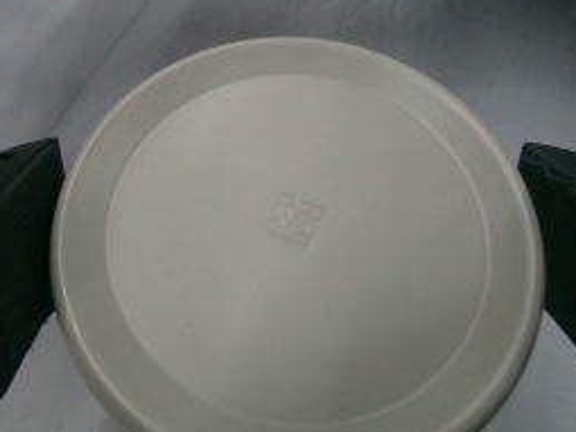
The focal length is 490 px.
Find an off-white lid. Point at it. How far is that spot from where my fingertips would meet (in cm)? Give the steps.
Where the fingertips would meet: at (279, 189), depth ≈ 10.8 cm
Off-white lid: at (299, 261), depth ≈ 7.9 cm
Ahead = object depth - fingertip depth = 7.9 - 10.8 = -2.9 cm
Right of the fingertips ≈ 0.2 cm
Down from the fingertips ≈ 1.3 cm
Straight-line distance = sqrt(ahead^2 + right^2 + down^2) = sqrt((-2.9)^2 + 0.2^2 + 1.3^2) = 3.2 cm
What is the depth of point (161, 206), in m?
0.083
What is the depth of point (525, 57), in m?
0.196
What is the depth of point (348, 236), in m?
0.080
